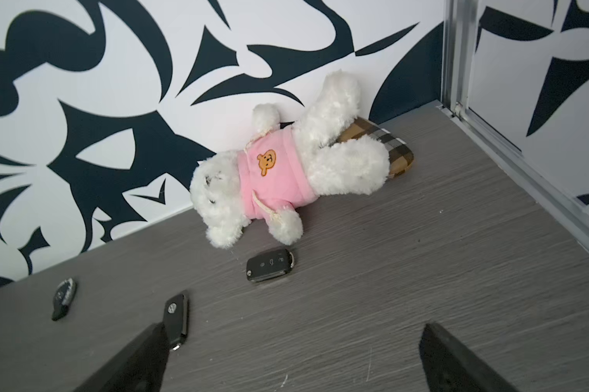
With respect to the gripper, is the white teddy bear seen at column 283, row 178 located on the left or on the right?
left
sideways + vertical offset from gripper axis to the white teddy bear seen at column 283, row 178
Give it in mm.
30 millimeters to the left; 72 millimeters down
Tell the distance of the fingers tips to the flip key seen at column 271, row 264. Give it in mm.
283 millimeters
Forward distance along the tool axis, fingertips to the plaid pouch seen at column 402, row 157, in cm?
30.4 centimeters
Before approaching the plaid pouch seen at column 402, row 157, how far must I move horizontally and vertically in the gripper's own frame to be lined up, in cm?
14.6 centimeters to the right; 5.0 centimeters down
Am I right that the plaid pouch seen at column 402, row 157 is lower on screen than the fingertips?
no
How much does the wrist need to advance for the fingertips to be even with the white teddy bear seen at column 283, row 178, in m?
0.283 meters
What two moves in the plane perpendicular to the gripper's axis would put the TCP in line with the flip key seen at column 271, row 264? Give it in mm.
46 millimeters to the left; 169 millimeters down
